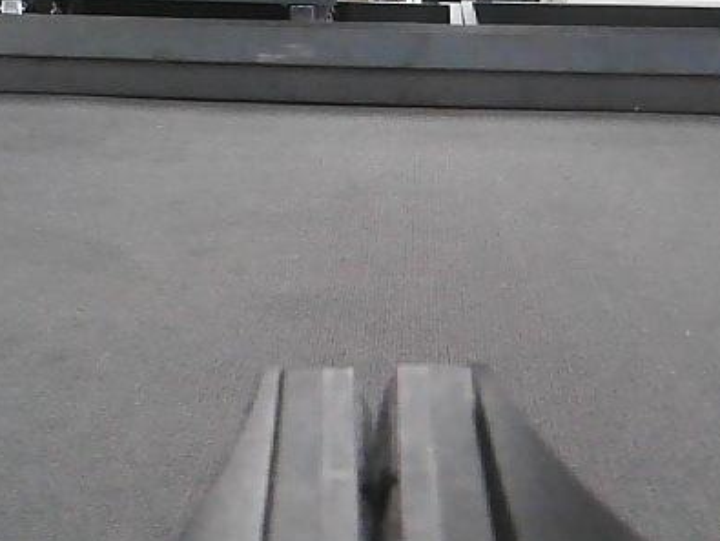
further back: the point at [225, 518] or the point at [458, 261]: the point at [458, 261]
the point at [491, 110] camera distance: 37.9 inches
the point at [372, 166] depth from viewpoint: 29.3 inches
camera depth of the point at [75, 305]: 20.1 inches
